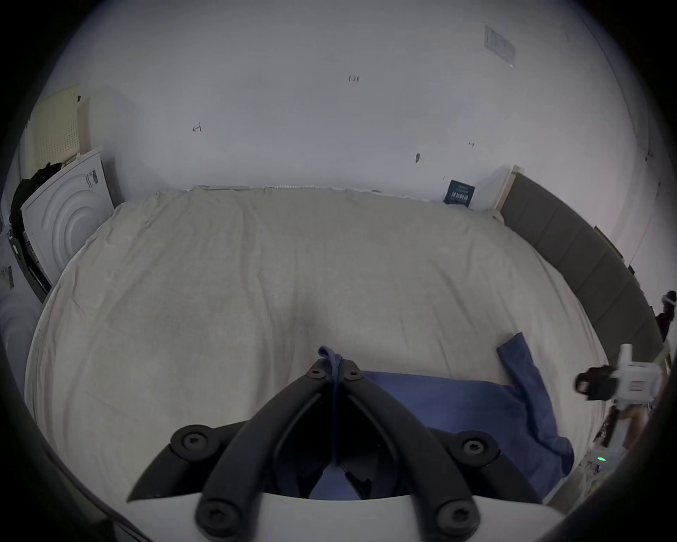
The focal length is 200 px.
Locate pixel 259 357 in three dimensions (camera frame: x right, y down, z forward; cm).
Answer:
(-11.2, 12.0, 25.3)

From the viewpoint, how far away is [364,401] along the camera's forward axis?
68 millimetres

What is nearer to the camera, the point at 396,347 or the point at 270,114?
the point at 396,347

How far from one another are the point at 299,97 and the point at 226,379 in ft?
2.884

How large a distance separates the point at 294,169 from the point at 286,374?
2.594 ft

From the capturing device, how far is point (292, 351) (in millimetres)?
268

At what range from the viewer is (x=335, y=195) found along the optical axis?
0.714 m

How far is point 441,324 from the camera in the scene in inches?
13.21

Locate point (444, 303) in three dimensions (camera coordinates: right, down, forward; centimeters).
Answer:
(21.6, 6.4, 37.4)

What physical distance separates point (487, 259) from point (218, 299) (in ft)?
2.383

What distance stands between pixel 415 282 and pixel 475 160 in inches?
34.24

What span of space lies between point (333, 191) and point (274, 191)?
22.5 cm

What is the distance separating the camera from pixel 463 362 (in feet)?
0.924

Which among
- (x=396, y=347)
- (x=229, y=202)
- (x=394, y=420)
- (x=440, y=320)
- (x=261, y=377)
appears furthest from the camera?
(x=229, y=202)

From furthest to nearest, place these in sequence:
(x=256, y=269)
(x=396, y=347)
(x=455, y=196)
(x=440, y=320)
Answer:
(x=455, y=196)
(x=256, y=269)
(x=440, y=320)
(x=396, y=347)

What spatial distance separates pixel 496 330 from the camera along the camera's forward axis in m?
0.335

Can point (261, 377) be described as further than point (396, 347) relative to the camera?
No

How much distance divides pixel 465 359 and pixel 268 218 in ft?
1.863

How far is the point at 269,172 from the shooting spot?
30.05 inches

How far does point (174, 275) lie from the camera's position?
12.92 inches

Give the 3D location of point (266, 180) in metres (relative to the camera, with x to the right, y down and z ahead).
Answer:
(-0.319, -0.400, 0.787)

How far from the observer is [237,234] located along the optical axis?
0.450 metres

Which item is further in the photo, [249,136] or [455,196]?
[455,196]
